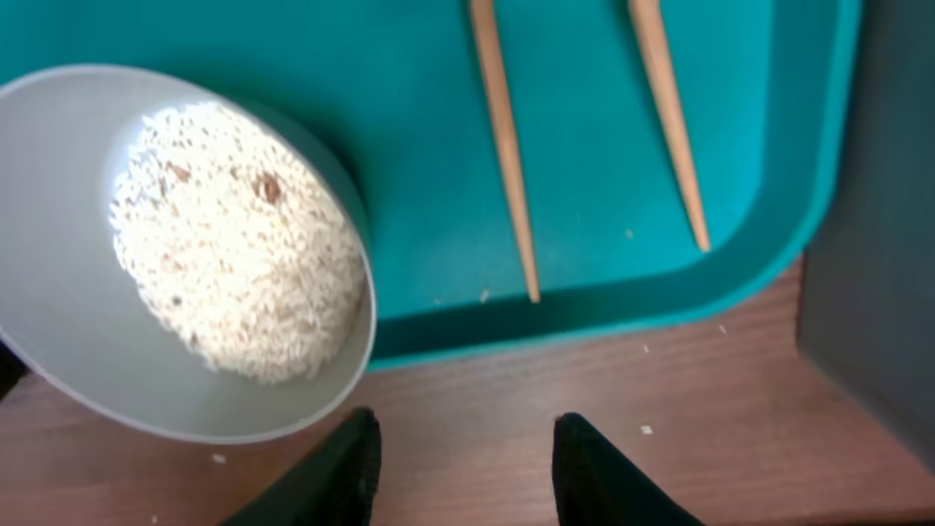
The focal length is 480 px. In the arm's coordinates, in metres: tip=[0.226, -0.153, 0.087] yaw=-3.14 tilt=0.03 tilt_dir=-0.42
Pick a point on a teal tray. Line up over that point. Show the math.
Teal tray: pixel (361, 65)
Spot straight below the gripper: (474, 250)
Error right in the picture ≈ -0.036 m
Error up in the picture ≈ 0.064 m
Picture right, in the arm's axes = (cos(yaw), sin(yaw)) = (cos(-3.14), sin(-3.14)) = (-1.000, -0.002)
Picture up, in the arm's axes = (-sin(yaw), cos(yaw)) = (0.002, -1.000)
Move = error right × picture right + error up × picture up = -0.036 × (-1.000, -0.002) + 0.064 × (0.002, -1.000) = (0.036, -0.064) m
Target = tip + move = (0.226, -0.153) + (0.036, -0.064) = (0.262, -0.217) m
Distance to move = √(0.036² + (-0.064)²) = 0.073 m
Lined up to begin with (within 0.02 m)? 0.073 ≥ 0.02, so no
